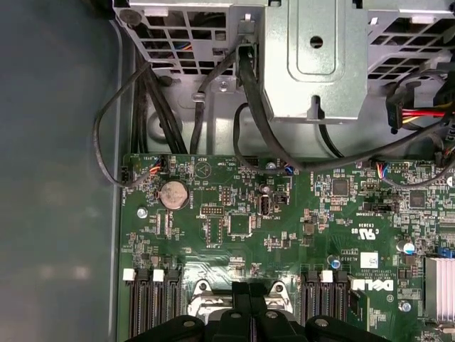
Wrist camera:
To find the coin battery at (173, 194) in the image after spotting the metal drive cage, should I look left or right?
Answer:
left
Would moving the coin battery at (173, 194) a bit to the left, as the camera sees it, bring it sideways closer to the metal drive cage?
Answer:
no
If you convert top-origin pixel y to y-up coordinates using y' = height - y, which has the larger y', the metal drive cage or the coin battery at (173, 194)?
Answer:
the metal drive cage
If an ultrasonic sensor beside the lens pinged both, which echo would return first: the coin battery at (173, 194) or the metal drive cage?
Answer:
the metal drive cage
